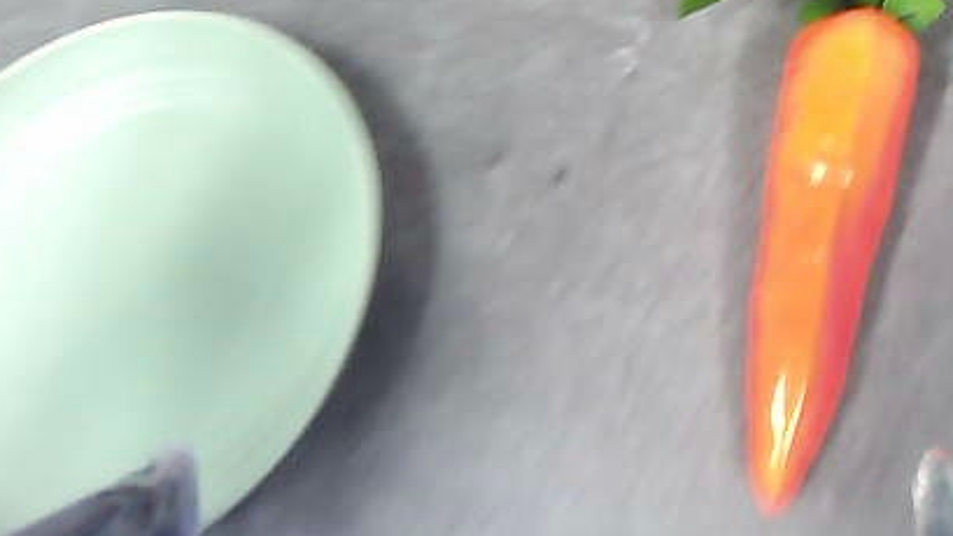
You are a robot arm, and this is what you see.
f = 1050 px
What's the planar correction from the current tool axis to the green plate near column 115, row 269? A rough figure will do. You'd move 16 cm to the left and 6 cm down.
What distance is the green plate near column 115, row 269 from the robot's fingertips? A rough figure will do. I estimate 29 cm.
